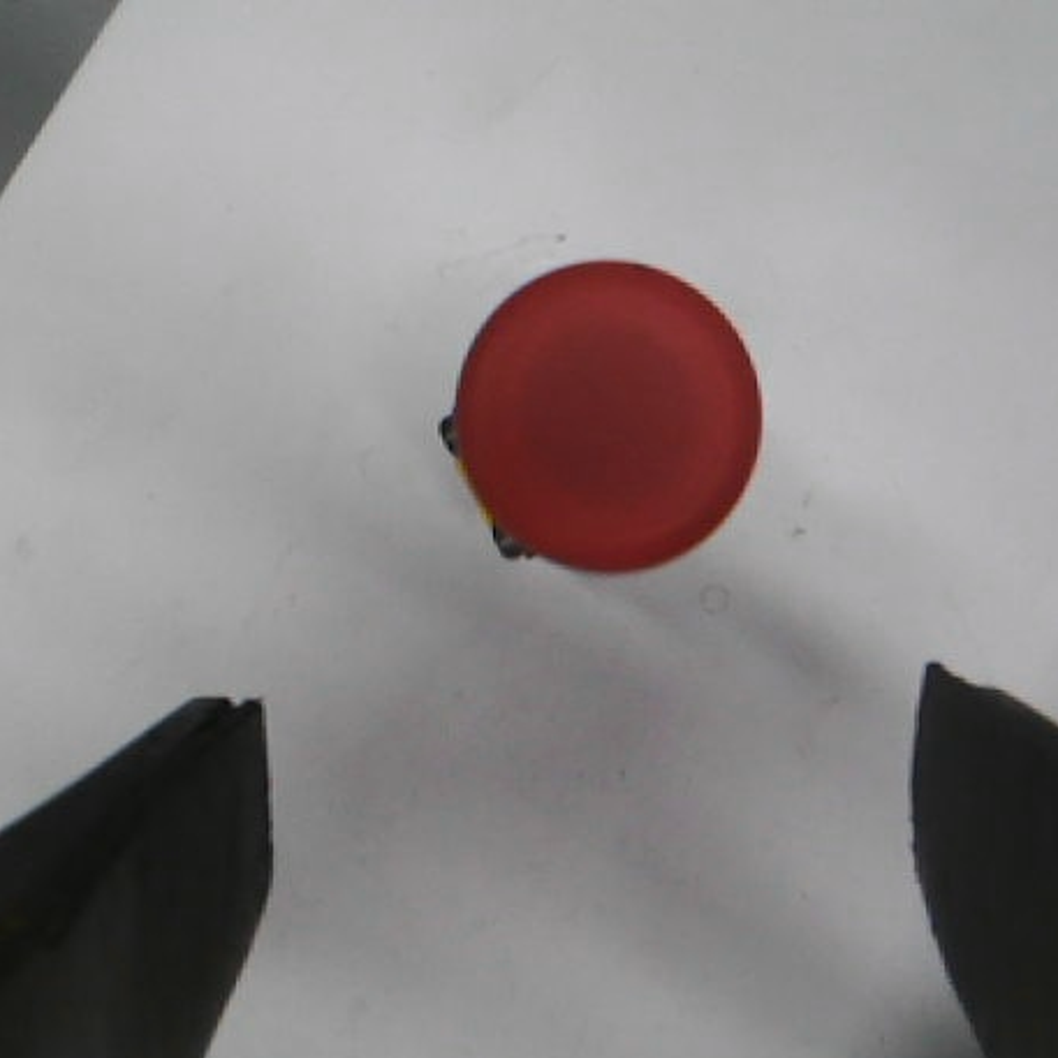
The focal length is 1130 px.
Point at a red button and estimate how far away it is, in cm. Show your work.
Pixel: (605, 406)
Opposite edges: (608, 262), (608, 570)
Span in pixels = 570 − 262 = 308 px
Actual span ≈ 3.9 cm
Depth = focal length × actual span / span in pixels = 1130 × 3.9 / 308 = 14.3 cm
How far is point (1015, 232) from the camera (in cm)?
22.4
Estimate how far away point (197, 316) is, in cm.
21.1
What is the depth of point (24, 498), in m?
0.21
